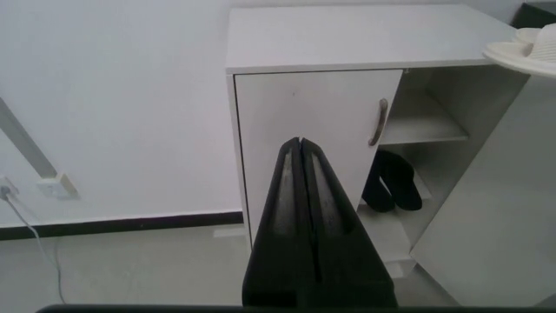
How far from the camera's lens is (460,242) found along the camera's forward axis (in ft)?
2.524

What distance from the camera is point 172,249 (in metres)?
1.130

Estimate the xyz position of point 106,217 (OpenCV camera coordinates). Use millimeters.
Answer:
(-668, 227, 1112)

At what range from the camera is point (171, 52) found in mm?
703

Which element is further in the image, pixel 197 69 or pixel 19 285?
pixel 19 285

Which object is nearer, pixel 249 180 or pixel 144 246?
pixel 249 180

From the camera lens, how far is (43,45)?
66.5cm

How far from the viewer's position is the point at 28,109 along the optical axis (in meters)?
0.772

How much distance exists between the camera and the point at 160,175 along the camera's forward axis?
98.5 centimetres

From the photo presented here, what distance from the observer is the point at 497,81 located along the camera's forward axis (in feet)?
1.947

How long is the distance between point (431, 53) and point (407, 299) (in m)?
0.902

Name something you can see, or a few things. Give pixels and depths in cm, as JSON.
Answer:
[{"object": "shelf", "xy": [421, 130], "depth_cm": 68.4}, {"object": "open door", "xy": [496, 217], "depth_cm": 67.0}]

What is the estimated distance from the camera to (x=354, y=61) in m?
0.426

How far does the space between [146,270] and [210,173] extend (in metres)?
0.461

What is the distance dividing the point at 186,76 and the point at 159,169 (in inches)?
14.58

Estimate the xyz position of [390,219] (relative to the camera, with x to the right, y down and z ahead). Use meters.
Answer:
(0.423, 0.221, 1.054)

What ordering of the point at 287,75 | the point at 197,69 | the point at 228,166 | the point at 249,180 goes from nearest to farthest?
the point at 287,75, the point at 249,180, the point at 197,69, the point at 228,166

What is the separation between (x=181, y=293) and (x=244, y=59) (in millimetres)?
916
